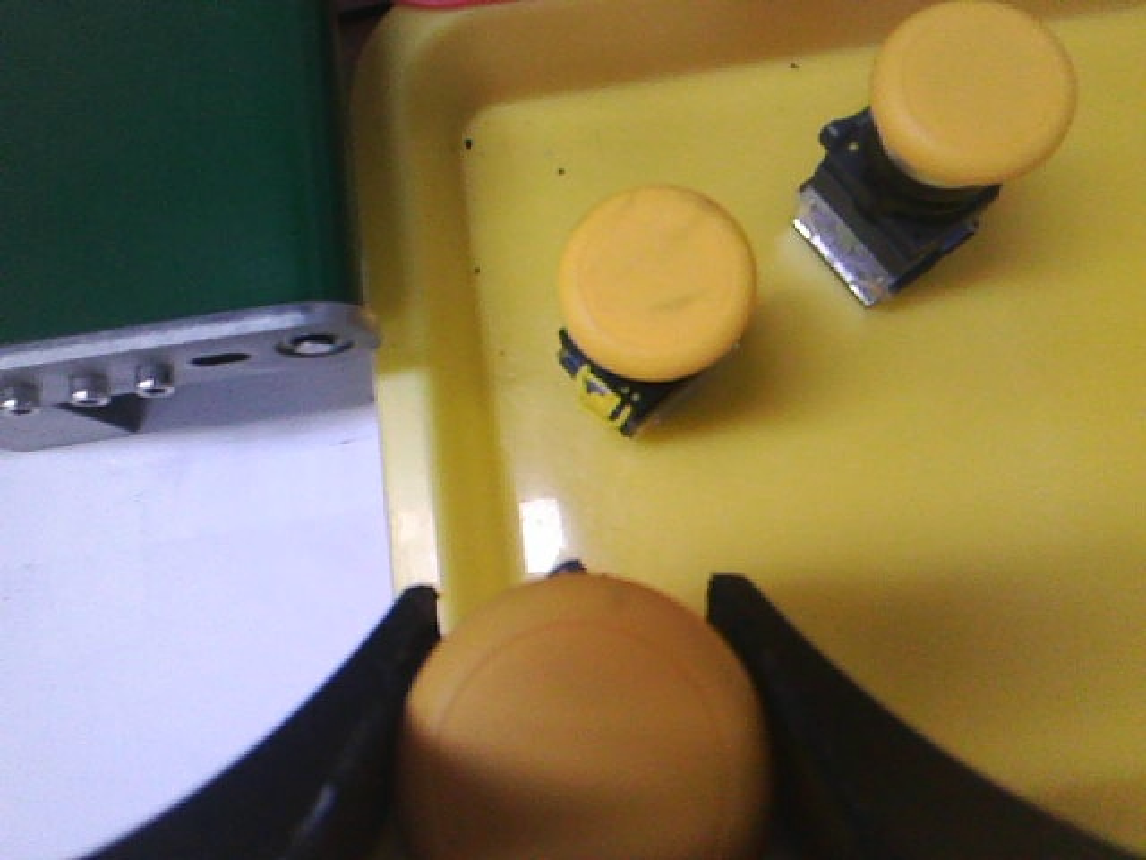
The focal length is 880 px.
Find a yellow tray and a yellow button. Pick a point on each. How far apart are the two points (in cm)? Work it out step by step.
Yellow tray: pixel (921, 466), depth ≈ 22.7 cm
Yellow button: pixel (973, 81), depth ≈ 16.8 cm
Gap in the image plane ≈ 7.8 cm
Depth gap = 22.7 - 16.8 = 5.9 cm
Distance = √(gap in the image plane² + depth gap²) = √(7.8² + 5.9²) = 9.8 cm
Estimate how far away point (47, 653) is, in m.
0.234
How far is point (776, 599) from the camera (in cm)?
22.2
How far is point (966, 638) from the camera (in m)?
0.218
